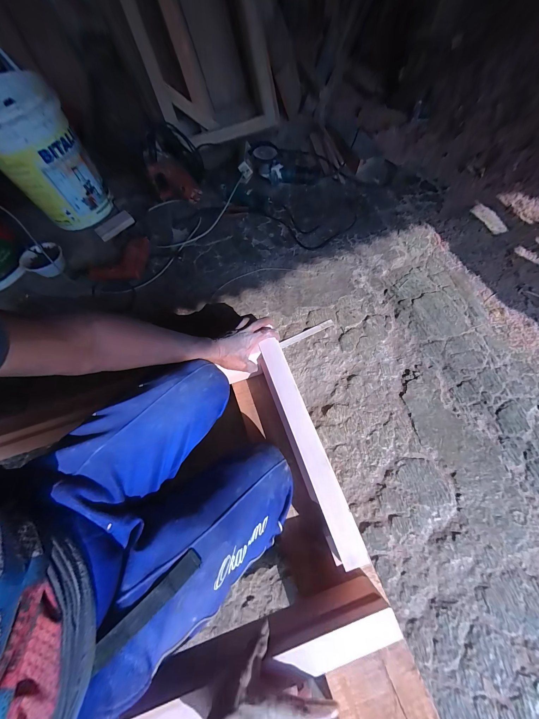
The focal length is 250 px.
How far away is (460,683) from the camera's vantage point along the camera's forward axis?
0.457 m

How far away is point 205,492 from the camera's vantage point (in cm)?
41.4

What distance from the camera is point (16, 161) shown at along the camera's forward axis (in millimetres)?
788

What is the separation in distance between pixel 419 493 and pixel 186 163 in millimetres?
1337

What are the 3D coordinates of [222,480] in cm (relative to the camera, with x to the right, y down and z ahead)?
(-8.0, 20.6, 43.1)

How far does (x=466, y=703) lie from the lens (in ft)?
1.462

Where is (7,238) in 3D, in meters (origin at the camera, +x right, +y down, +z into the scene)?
(-0.936, -0.433, 0.905)

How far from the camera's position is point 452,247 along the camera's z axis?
885 mm

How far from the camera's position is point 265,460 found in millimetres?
455

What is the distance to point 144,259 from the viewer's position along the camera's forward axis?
91.1 centimetres

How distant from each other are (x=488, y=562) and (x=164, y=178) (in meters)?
1.471

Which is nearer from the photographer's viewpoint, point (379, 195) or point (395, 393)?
point (395, 393)

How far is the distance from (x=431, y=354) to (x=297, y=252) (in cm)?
54.7

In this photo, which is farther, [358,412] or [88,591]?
[358,412]

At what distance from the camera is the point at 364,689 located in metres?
0.421

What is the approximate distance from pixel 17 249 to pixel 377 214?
1.350 meters

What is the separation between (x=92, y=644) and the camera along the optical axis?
0.904 feet

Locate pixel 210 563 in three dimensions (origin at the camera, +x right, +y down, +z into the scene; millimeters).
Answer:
(-82, 280, 348)

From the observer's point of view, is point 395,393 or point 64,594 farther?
point 395,393

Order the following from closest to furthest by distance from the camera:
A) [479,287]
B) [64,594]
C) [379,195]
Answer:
[64,594] → [479,287] → [379,195]

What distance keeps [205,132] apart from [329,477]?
1.417m

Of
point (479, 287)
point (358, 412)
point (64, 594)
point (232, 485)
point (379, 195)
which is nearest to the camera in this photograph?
point (64, 594)

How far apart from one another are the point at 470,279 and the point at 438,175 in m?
0.519
